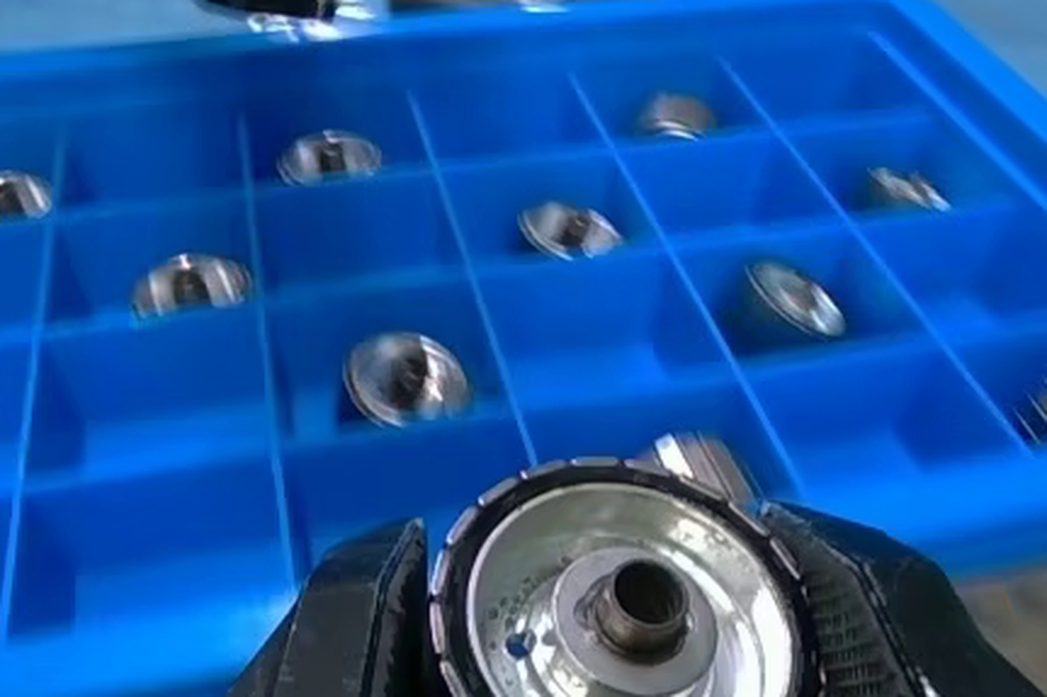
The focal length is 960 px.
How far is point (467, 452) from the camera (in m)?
0.22
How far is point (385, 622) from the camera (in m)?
0.07
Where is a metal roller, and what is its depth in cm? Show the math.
Pixel: (630, 676)
Endpoints: (432, 674), (821, 679)
Size in pixels = √((821 - 432)² + (679 - 674)²) = 389 px
True size ≈ 3.2 cm
Depth = focal length · true size / size in pixels = 960 · 3.2 / 389 = 7.9 cm
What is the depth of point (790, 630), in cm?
8.1
